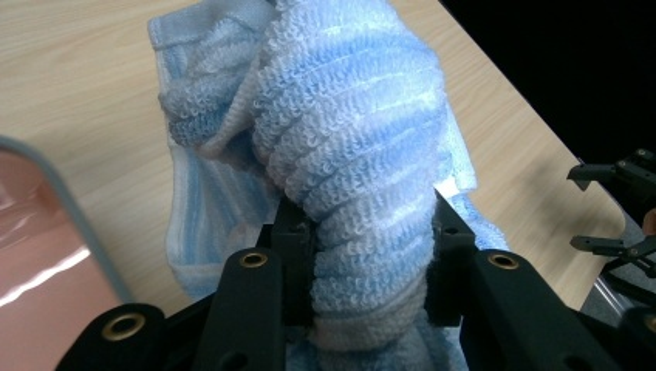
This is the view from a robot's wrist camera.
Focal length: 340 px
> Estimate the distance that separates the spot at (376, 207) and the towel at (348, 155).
0.5 inches
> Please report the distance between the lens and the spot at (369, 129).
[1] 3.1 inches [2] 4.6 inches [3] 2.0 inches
[1] 3.1 inches
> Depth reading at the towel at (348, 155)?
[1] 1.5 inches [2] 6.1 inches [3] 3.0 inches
[3] 3.0 inches
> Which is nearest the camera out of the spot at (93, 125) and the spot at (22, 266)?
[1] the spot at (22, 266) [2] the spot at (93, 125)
[1] the spot at (22, 266)
